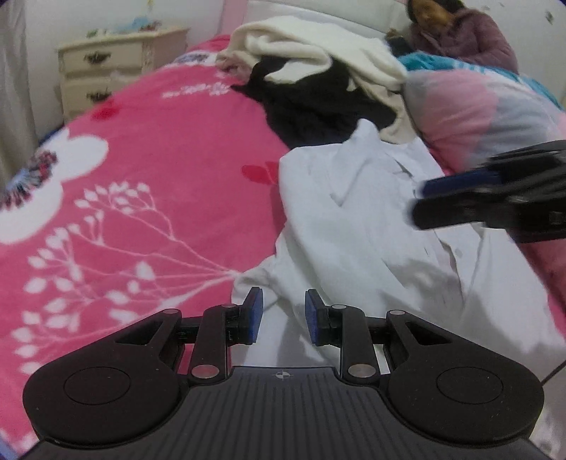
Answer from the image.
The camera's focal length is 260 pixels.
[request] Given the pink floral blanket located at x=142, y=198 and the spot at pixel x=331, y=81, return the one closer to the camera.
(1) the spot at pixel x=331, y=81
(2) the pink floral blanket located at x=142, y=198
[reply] (2) the pink floral blanket located at x=142, y=198
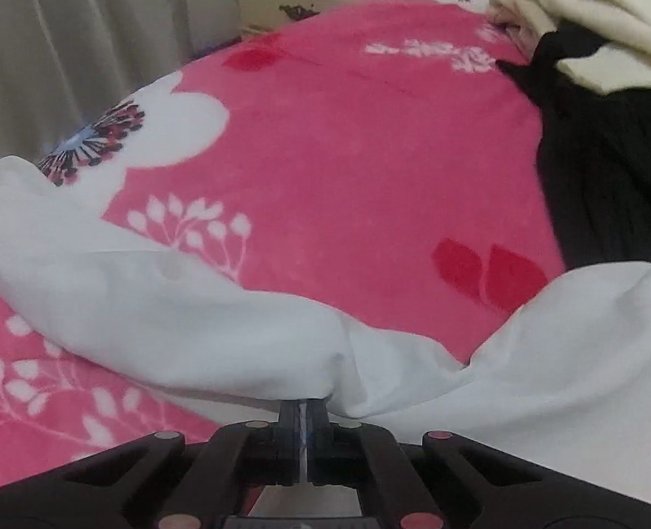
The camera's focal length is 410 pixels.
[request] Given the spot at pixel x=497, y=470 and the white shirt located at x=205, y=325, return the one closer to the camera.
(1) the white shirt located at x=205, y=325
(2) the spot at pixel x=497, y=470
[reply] (2) the spot at pixel x=497, y=470
